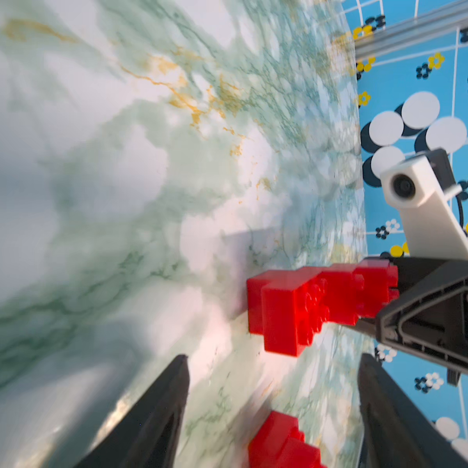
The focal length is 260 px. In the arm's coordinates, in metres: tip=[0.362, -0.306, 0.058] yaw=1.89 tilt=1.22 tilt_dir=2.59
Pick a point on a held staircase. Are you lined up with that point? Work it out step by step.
Held staircase: at (304, 308)
Where the gripper would land if lowered vertically: (180, 352)
Gap right in the picture: about 0.043 m
Gap up in the picture: about 0.015 m
Picture right, in the arm's axes = (cos(yaw), sin(yaw)) = (cos(1.89), sin(1.89)) = (-0.314, 0.949)
Picture up, in the arm's axes = (-sin(yaw), cos(yaw)) = (-0.949, -0.314)
Move = gap right * picture right + gap up * picture up = 0.043 * (-0.314, 0.949) + 0.015 * (-0.949, -0.314) = (-0.028, 0.036) m
Goal = tip + move = (0.362, -0.306) + (-0.028, 0.036) = (0.334, -0.270) m
Distance to move = sqrt((-0.028)^2 + 0.036^2) = 0.046 m
Lined up (within 0.02 m)? 0.046 >= 0.02, so no
